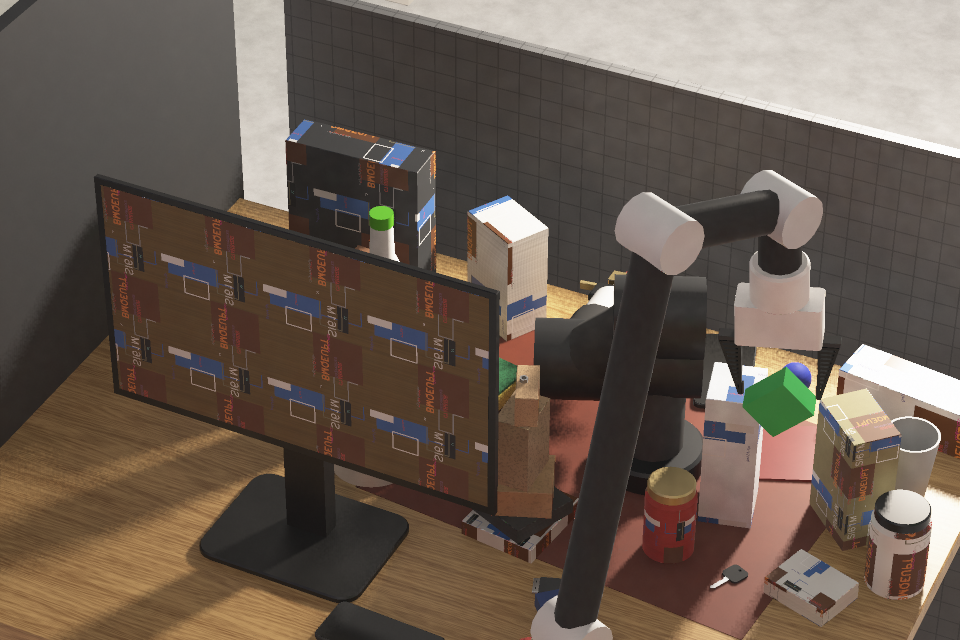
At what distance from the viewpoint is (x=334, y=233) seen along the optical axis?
3.69m

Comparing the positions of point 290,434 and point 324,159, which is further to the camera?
point 324,159

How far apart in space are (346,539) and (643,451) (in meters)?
0.39

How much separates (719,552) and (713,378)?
0.22 meters

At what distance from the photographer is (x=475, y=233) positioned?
3.71m

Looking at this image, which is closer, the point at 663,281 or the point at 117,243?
the point at 663,281

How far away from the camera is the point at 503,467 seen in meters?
3.36

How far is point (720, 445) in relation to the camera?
337.7 centimetres

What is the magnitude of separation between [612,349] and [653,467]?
2.118ft

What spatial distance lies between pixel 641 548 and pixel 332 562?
1.238 feet

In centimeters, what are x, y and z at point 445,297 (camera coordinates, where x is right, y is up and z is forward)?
(-3.8, 2.5, 309.3)

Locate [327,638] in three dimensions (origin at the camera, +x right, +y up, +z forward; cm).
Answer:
(-17.9, -37.3, 327.6)

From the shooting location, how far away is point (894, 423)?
11.383 feet

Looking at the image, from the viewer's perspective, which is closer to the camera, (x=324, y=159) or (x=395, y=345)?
(x=395, y=345)

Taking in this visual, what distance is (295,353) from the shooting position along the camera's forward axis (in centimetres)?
324.8

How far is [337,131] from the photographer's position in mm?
3650

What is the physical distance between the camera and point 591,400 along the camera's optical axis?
352.3 centimetres

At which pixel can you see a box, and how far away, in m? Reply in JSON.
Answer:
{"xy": [811, 587], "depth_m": 3.322}
